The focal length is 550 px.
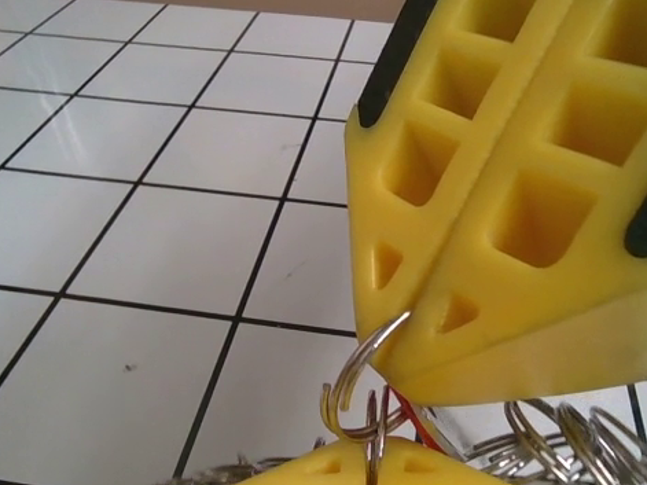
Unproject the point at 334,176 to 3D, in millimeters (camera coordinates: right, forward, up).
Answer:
(8, 376, 45)

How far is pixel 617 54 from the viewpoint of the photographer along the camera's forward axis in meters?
0.065

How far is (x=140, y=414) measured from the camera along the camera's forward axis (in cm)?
25.1

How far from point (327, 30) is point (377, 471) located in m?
0.528

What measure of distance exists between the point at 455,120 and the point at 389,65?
0.052ft

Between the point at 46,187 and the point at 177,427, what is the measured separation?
0.213 metres

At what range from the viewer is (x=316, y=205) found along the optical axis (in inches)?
13.95

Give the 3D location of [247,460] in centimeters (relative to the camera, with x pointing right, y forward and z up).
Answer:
(-3.2, 23.2, -9.4)

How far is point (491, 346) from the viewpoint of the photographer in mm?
63

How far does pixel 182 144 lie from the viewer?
0.407 m

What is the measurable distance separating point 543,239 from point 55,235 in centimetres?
33.0

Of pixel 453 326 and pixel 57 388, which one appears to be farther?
pixel 57 388

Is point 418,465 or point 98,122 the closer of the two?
point 418,465

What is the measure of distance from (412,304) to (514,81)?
1.22 inches

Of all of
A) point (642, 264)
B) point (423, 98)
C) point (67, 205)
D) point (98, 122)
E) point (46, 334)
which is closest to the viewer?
point (642, 264)

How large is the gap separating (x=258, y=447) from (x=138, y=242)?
0.511ft

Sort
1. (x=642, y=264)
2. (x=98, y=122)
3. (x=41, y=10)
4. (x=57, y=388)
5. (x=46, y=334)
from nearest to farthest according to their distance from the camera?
1. (x=642, y=264)
2. (x=57, y=388)
3. (x=46, y=334)
4. (x=98, y=122)
5. (x=41, y=10)

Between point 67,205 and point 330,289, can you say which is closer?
point 330,289

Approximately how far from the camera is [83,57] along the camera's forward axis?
1.678 ft

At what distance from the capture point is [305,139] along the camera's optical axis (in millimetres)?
409

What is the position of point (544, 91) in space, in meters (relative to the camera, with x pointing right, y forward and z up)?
(0.027, 0.065, 0.018)

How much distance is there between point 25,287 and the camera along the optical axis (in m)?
0.310

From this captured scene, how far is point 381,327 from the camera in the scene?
0.072 meters
